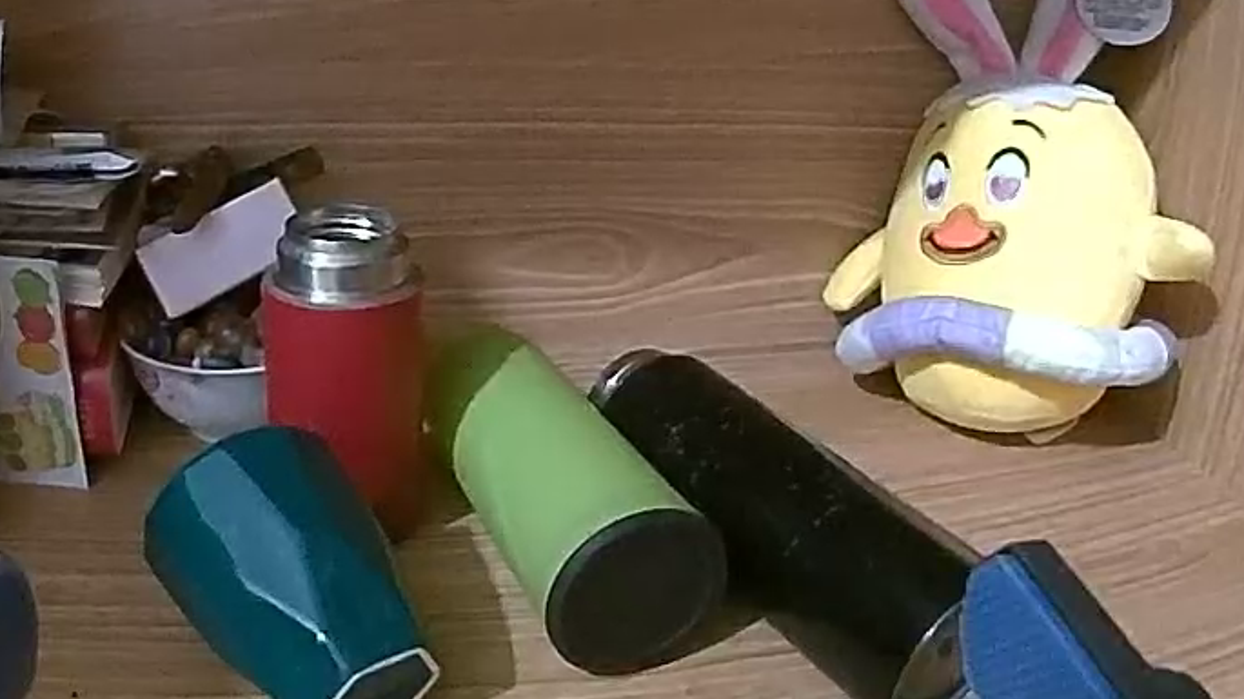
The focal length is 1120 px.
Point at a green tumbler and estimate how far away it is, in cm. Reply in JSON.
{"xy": [616, 565], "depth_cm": 34.7}
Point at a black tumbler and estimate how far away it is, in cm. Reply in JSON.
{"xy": [859, 581], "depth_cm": 33.1}
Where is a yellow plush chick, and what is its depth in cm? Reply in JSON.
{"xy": [1010, 262], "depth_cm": 48.4}
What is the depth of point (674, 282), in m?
0.61
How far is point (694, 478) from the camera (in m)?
0.40
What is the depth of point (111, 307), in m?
0.47
